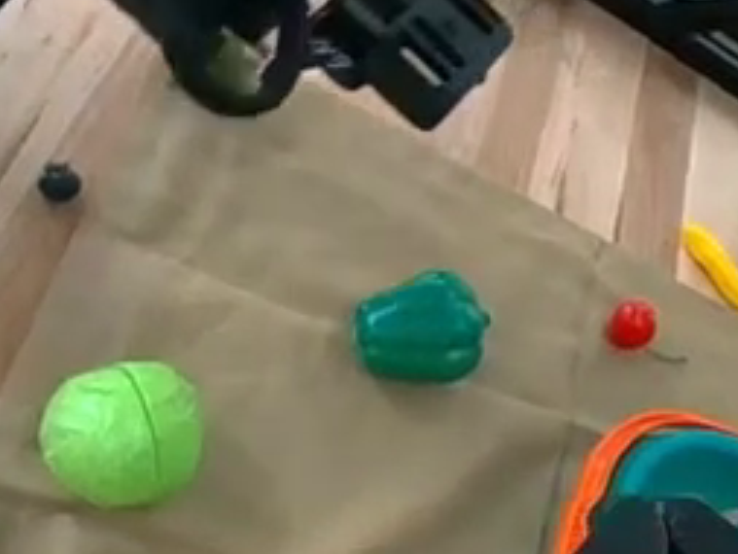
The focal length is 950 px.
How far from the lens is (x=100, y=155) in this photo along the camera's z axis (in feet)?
1.38

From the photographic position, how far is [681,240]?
0.54 meters

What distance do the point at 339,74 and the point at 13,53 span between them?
15.3 centimetres

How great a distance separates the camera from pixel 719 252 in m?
0.53

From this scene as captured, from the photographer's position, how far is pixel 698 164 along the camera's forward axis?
1.894ft

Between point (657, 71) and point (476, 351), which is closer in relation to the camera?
point (476, 351)

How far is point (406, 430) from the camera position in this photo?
0.41 meters

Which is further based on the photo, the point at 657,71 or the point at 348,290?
the point at 657,71

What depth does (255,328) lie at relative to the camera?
40.9cm

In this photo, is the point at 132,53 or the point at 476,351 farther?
the point at 132,53

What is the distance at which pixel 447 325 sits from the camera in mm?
395

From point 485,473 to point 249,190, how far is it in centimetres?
16.1

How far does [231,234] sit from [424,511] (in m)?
0.14

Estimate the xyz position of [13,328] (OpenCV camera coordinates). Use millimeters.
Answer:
(-124, 20, 375)

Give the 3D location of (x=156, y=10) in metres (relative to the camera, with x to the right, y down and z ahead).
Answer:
(-0.053, -0.069, 0.277)

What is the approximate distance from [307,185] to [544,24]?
0.694 ft

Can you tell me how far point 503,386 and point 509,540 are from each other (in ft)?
0.24

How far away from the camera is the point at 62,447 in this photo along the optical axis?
33.4cm

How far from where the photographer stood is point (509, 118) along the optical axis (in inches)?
20.78

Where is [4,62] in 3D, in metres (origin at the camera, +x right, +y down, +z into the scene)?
(-0.139, -0.083, 0.425)

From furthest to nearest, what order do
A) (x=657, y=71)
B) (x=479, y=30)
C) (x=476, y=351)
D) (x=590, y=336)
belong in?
(x=657, y=71) > (x=590, y=336) > (x=476, y=351) > (x=479, y=30)

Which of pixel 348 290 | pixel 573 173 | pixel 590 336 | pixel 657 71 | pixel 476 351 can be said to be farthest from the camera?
pixel 657 71
